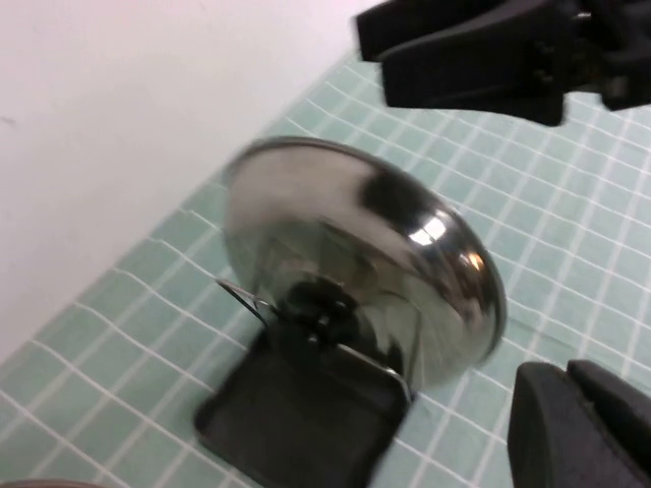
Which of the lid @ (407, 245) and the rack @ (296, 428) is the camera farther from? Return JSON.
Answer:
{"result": "rack"}
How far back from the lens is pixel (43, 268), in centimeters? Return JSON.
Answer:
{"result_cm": 51.1}
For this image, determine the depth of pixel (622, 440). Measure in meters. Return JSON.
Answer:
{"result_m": 0.088}
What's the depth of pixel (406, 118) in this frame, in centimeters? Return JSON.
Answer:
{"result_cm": 79.0}
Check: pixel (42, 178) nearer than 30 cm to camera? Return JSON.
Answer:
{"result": false}
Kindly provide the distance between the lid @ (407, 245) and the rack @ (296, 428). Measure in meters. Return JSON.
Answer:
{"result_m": 0.217}
